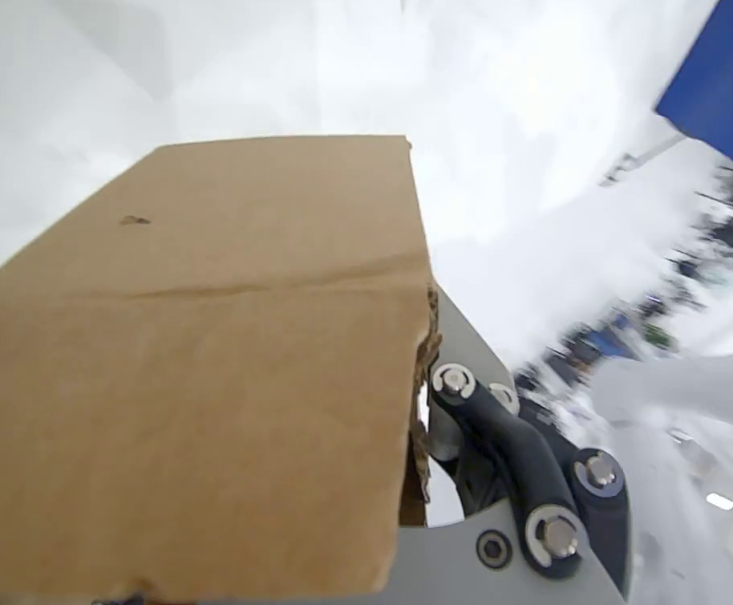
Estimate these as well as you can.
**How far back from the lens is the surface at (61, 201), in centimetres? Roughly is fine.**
approx. 19 cm

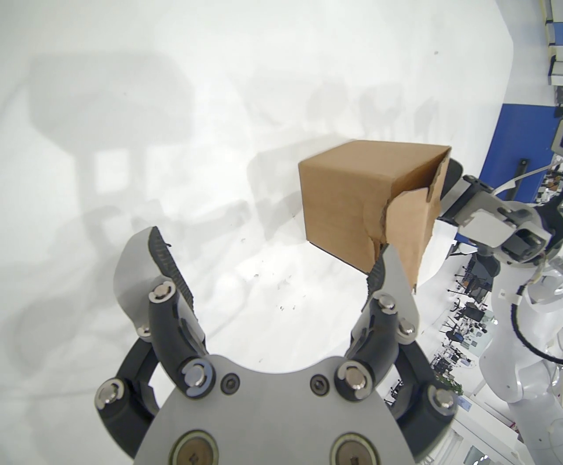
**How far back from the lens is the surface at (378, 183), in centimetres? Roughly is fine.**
approx. 12 cm

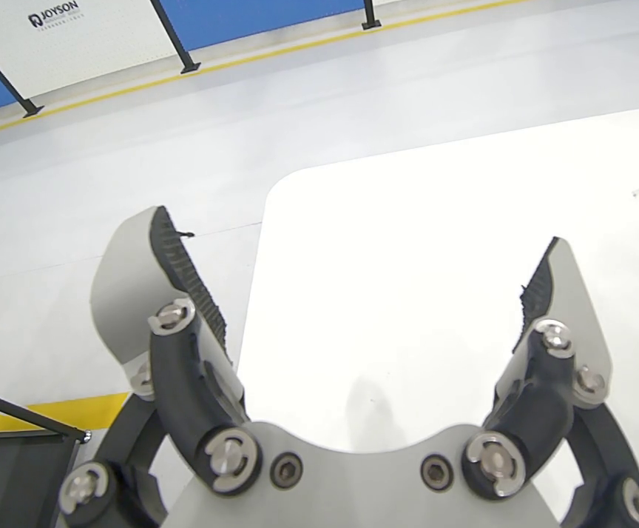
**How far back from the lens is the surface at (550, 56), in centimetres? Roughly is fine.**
approx. 162 cm

